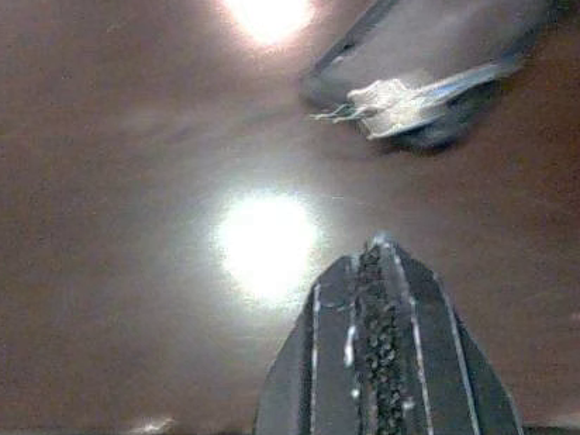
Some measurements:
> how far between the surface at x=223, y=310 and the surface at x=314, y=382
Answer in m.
roughly 0.101 metres
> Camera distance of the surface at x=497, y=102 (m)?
roughly 0.196 metres
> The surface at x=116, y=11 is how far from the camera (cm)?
roughly 27.2 centimetres
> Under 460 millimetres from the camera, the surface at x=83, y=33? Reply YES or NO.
YES
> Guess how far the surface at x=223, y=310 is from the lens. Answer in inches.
roughly 6.9 inches
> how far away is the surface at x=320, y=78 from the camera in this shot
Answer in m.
roughly 0.219 metres
